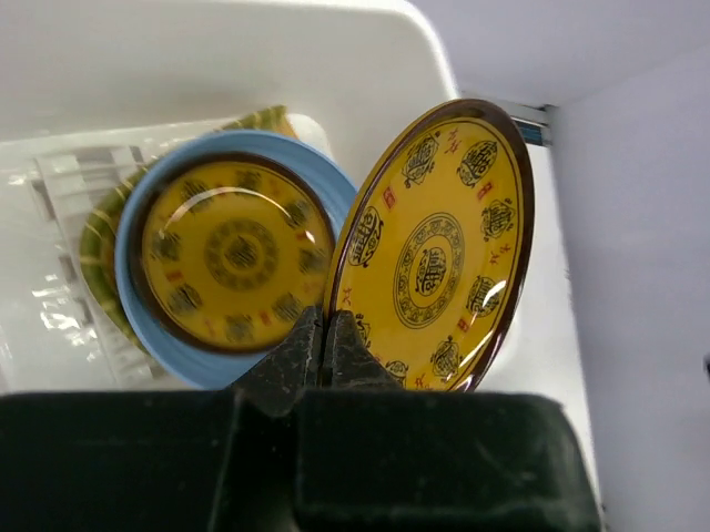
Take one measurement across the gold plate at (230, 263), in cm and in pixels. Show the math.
True size ≈ 14.7 cm
Edge pixels: (161, 322), (302, 181)
Apparent size = √((302 − 161)² + (322 − 181)²) = 199 px
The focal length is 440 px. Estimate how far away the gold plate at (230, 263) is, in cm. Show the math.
Depth = focal length × true size ÷ apparent size = 440 × 14.7 ÷ 199 = 32.5 cm
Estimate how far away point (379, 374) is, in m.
0.09
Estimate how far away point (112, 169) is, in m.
0.32
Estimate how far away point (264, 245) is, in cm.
33.5
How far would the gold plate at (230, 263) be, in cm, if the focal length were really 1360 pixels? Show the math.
Depth = focal length × true size ÷ apparent size = 1360 × 14.7 ÷ 199 = 100.5 cm
